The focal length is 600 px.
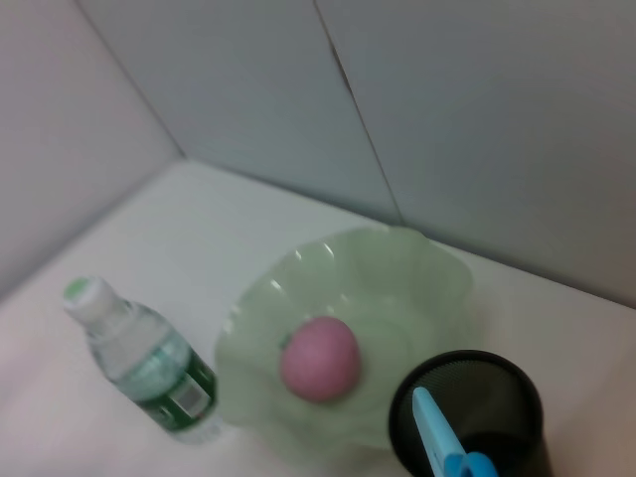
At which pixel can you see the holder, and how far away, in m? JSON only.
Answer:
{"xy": [497, 398], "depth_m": 0.355}

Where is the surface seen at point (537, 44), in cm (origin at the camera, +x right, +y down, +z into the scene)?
(12.5, -11.5, 35.7)

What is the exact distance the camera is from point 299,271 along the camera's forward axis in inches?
21.46

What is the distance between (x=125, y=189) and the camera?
2.794 feet

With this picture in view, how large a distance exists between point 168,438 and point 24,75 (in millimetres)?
474

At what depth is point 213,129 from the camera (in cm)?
75.0

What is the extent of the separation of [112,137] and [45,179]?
10.1 centimetres

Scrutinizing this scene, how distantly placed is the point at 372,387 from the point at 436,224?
0.172 meters

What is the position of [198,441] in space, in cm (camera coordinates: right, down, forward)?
(-10.5, 16.7, 50.1)

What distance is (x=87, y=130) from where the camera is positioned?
790 mm

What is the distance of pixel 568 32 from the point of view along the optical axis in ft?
1.108

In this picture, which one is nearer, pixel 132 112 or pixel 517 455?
pixel 517 455

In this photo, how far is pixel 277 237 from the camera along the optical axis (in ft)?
2.187

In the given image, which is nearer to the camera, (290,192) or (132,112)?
(290,192)

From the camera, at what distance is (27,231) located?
2.574ft

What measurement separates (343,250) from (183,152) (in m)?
0.423

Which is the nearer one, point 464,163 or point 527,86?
point 527,86

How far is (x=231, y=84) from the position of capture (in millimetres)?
637
